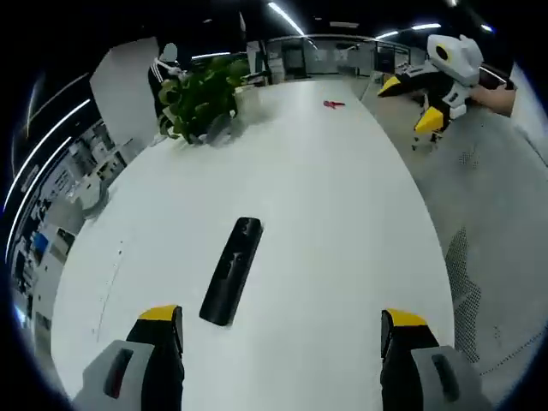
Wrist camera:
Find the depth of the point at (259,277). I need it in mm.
218 mm
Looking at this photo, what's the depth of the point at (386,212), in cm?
24.5 cm
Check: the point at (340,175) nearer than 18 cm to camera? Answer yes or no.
No
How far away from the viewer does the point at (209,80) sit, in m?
0.407 m
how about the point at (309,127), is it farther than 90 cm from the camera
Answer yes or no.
No
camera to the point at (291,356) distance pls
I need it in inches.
6.0 in
